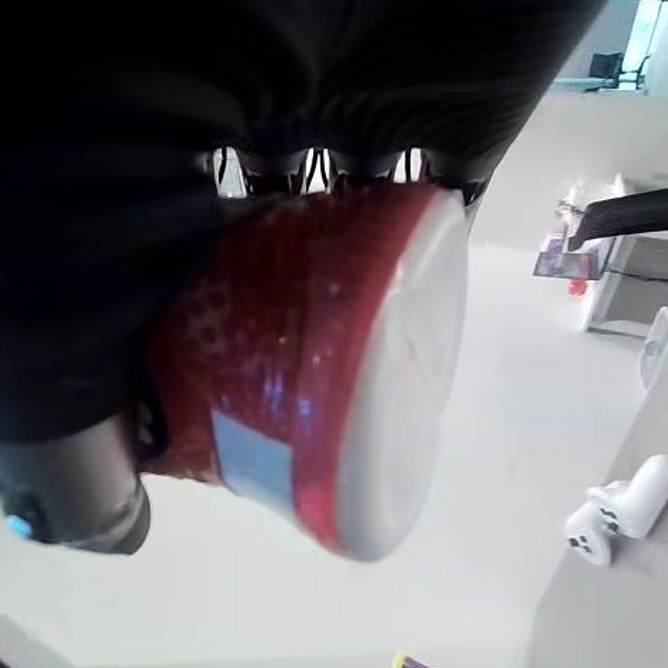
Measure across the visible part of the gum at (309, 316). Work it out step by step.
Actual span ≈ 5.4 cm
Edges: (270, 507), (335, 195)
Span in pixels = √((335 − 270)² + (507 − 195)²) = 319 px
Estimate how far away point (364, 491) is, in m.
0.07
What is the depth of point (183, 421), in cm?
7.3
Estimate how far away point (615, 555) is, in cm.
51.1
